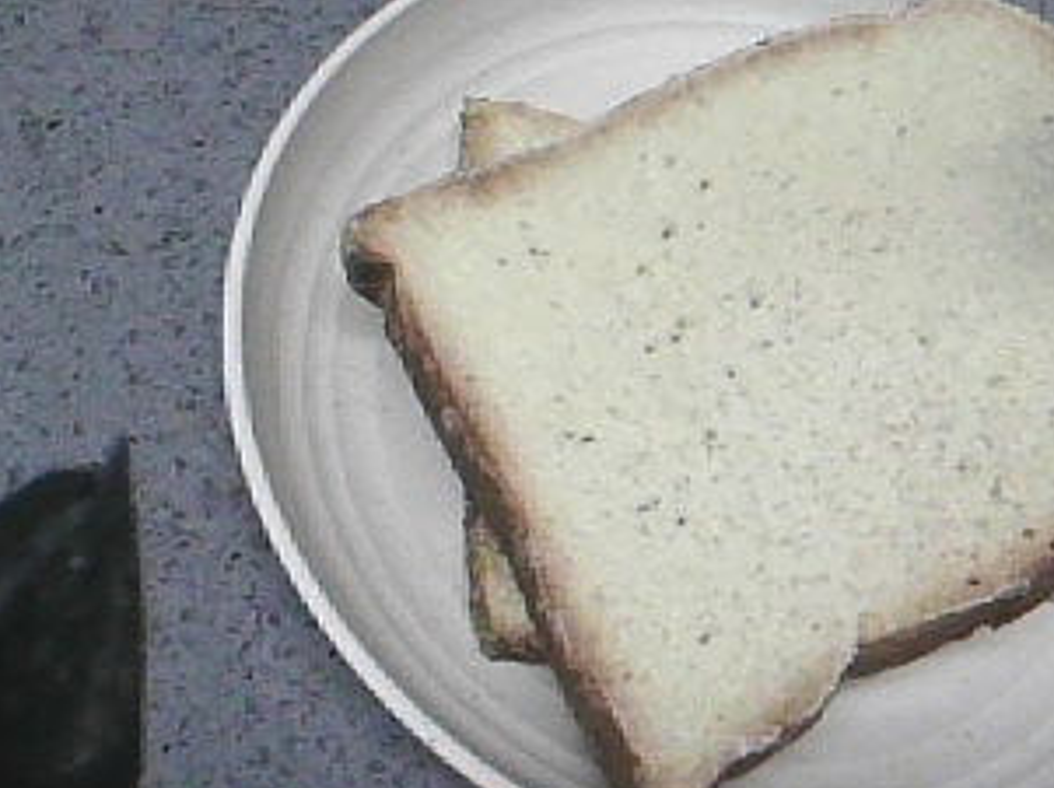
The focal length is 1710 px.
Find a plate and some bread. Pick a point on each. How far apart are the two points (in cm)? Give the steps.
Plate: pixel (975, 765), depth: about 29.4 cm
Bread: pixel (824, 351), depth: about 28.5 cm
Difference in the image plane: about 7.6 cm
Depth difference = 29.4 - 28.5 = 0.9 cm
Distance = sqrt(difference in the image plane^2 + depth difference^2) = sqrt(7.6^2 + 0.9^2) = 7.7 cm
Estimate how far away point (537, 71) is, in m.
0.354
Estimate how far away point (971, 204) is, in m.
0.301
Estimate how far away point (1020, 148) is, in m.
0.307
